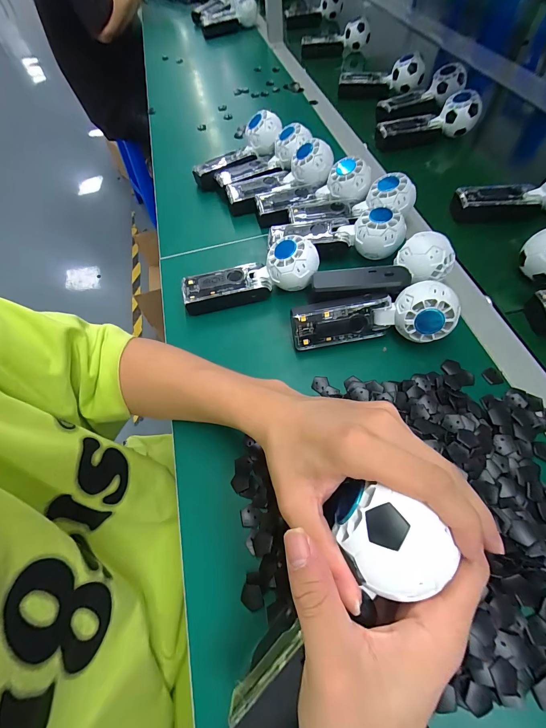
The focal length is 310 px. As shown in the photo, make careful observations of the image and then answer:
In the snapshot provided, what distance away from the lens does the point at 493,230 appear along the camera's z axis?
1.506 ft

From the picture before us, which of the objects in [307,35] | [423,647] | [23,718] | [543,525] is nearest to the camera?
[423,647]

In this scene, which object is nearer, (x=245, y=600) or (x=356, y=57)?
(x=245, y=600)

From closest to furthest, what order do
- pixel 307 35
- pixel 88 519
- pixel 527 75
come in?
pixel 88 519 < pixel 307 35 < pixel 527 75

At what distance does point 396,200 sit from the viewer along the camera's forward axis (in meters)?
0.405

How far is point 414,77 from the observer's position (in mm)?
616

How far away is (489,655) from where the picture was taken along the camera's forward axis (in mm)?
209

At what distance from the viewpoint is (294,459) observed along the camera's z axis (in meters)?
0.188

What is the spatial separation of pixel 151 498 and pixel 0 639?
15.7 centimetres

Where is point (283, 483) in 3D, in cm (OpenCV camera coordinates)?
(0.6, 7.2, 18.7)

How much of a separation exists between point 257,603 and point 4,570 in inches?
6.85

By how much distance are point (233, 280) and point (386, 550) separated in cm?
32.1

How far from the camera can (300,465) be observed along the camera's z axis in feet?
0.605

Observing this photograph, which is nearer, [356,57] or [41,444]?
[41,444]

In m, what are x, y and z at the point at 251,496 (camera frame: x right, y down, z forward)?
(-0.020, 0.122, 0.286)

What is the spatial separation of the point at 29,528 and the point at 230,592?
156 millimetres

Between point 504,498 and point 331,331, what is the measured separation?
0.213 metres

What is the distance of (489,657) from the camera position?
209 mm

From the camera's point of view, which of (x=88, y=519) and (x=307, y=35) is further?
(x=307, y=35)

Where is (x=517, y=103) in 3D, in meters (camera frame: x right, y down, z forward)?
(0.798, -0.852, 1.016)

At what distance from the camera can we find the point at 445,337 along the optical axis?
33.4cm

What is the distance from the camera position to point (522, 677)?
0.208m

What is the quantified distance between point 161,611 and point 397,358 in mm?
389
